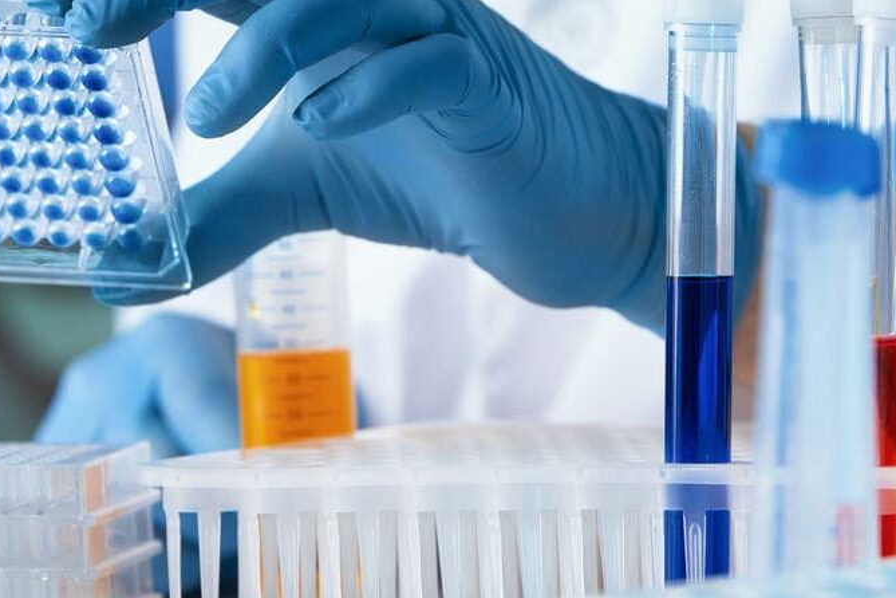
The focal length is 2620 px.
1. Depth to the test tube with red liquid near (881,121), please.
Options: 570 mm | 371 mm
570 mm
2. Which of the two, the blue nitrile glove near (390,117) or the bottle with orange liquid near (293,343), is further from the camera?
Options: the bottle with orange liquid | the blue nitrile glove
the bottle with orange liquid
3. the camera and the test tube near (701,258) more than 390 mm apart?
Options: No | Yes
Yes
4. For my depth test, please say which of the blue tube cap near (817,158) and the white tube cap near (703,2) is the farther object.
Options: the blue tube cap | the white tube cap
the white tube cap
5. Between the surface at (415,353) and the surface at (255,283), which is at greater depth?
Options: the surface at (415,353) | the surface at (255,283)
the surface at (415,353)
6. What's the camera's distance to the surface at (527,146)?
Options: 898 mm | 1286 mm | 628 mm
628 mm
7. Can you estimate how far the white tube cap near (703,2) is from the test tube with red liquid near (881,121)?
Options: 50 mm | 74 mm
50 mm
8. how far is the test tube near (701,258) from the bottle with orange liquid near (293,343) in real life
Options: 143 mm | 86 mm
143 mm
